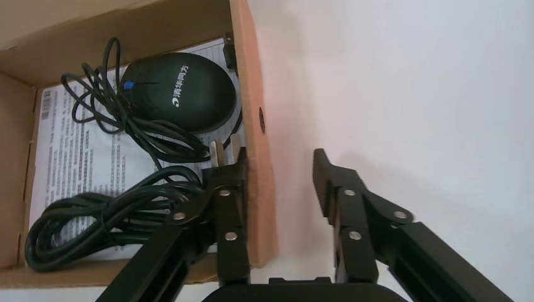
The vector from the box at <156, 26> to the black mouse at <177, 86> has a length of 0.05 m.
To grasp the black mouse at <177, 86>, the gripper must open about 0.05 m.
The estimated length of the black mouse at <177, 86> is 0.09 m.
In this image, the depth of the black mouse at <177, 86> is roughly 0.19 m.
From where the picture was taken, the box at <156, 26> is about 0.20 m away.
